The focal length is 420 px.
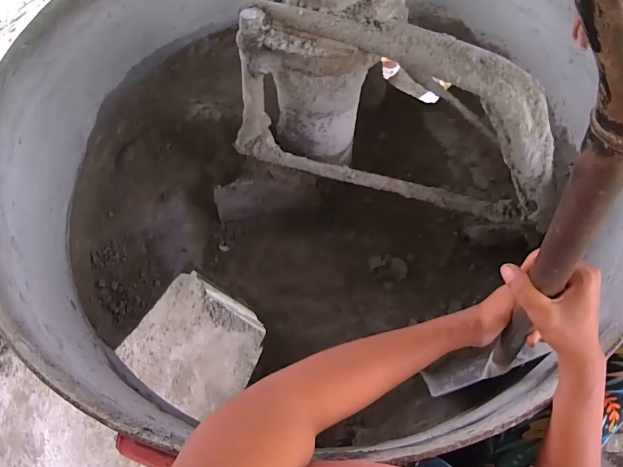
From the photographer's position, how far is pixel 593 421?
0.313 m

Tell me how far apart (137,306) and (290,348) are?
1.209ft

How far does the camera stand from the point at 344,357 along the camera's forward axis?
0.399 metres

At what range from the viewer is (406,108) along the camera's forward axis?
1156mm

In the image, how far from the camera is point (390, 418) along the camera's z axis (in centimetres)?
76.4

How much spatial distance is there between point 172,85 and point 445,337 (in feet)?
3.677

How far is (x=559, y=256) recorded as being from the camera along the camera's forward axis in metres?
0.270

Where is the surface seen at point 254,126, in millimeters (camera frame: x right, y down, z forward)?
(-114, -204, 785)

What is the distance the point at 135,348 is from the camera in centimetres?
137.9

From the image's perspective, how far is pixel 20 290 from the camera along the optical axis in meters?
0.554

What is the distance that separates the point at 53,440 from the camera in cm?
119.1

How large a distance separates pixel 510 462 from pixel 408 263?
557 mm

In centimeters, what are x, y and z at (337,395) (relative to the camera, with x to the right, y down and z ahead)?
(2.1, 15.3, 37.9)

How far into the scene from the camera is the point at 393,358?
409 millimetres

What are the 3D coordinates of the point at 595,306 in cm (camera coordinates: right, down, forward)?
(25.3, 6.4, 31.1)

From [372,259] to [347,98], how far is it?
37.5 centimetres
